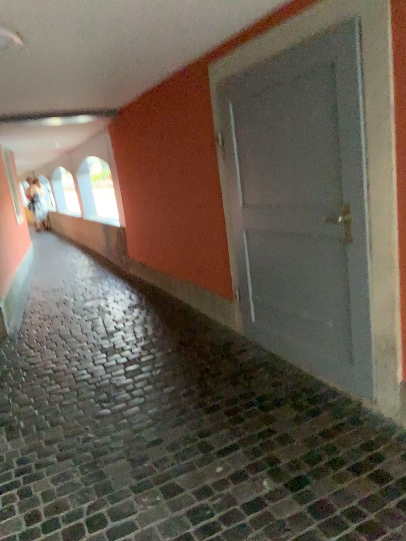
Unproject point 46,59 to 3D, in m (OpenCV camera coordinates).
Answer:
(-0.95, -1.25, 2.73)

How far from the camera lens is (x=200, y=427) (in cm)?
241

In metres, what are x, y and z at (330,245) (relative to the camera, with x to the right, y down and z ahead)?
(0.69, -0.10, 2.42)

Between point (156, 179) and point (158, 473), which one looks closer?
point (158, 473)

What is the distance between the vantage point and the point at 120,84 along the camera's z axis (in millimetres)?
3734

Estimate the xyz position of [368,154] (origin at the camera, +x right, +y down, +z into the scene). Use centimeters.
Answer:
(76, -51, 206)

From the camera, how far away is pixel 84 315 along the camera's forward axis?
14.8 feet

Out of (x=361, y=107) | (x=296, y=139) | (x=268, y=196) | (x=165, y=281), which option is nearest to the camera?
(x=361, y=107)

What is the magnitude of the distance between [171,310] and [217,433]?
6.87 feet

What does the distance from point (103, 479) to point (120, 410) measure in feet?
2.01

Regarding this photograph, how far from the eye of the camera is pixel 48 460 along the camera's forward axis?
225cm

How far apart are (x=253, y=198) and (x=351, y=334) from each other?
1106 mm

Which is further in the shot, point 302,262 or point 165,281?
point 165,281

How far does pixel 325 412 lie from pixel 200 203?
2018 millimetres

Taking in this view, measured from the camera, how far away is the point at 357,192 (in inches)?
83.8

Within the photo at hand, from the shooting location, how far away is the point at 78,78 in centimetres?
330

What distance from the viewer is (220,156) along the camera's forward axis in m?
3.28

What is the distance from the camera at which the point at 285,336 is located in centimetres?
297

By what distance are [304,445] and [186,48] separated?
8.10 ft

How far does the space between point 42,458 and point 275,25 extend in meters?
2.63

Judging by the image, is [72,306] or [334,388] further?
[72,306]

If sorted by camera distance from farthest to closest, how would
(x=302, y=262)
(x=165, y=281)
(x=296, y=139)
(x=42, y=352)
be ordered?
1. (x=165, y=281)
2. (x=42, y=352)
3. (x=302, y=262)
4. (x=296, y=139)

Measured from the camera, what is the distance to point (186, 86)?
3.61 metres
